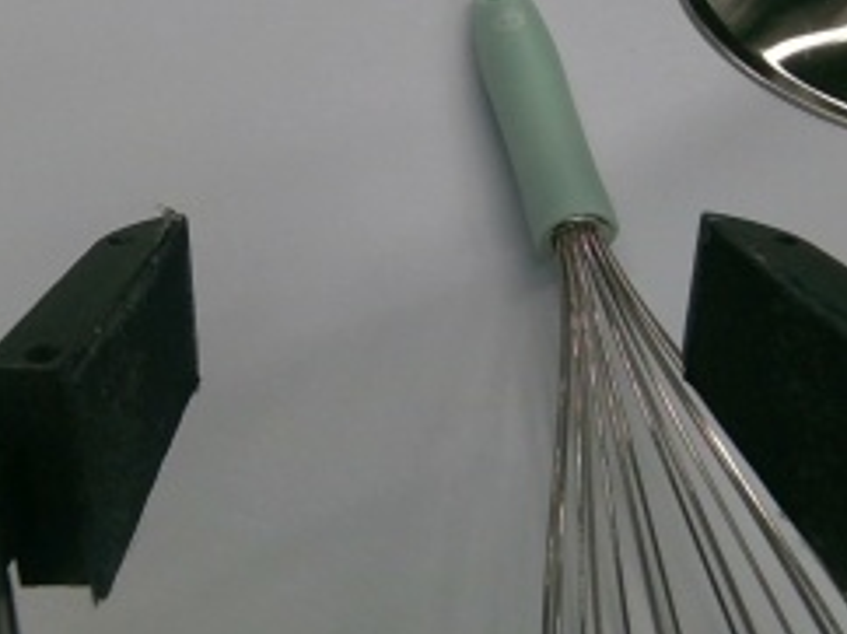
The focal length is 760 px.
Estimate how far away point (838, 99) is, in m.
0.261
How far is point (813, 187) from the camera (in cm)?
24.1
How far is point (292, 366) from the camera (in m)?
0.191
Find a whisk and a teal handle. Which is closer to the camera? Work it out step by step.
Whisk: pixel (677, 562), depth ≈ 16.7 cm
Teal handle: pixel (561, 194), depth ≈ 20.0 cm
Depths: 16.7 < 20.0
Closer to the camera: whisk
